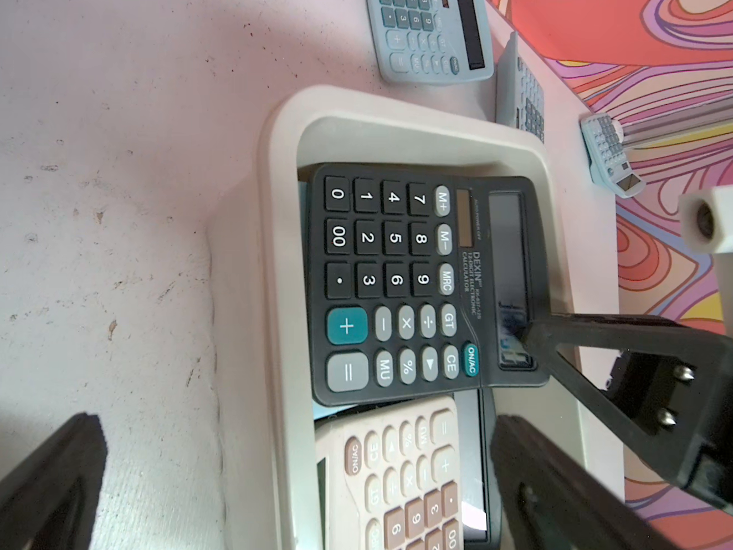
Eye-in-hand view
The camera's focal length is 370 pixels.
Prompt: How far is it from the fingertips to the black calculator at (417,281), in cm?
Response: Around 13.3 centimeters, I'd say.

Prompt: how far ahead of the gripper tips is the cream calculator at (393,481) along its axis
In cm, please.
Response: 6.6 centimeters in the pointing direction.

Prompt: Along the approach direction, how far must the gripper still advance to reach the cream storage box at (277,188), in cm?
Response: 7.9 centimeters in the pointing direction.

Prompt: is it lined up with the cream storage box at (277,188) within 5 centimeters or not
Answer yes or no.
Response: Yes

Prompt: Give the two-axis move, ignoring depth, that centers the gripper on the cream calculator at (393,481). In cm, please.
Response: You'd go 4.3 centimeters to the right and 12.9 centimeters down.

